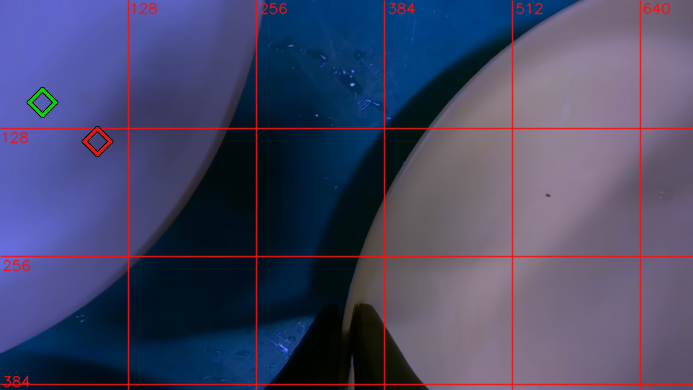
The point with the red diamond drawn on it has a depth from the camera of 8 centimetres.
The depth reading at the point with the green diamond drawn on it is 8 centimetres.
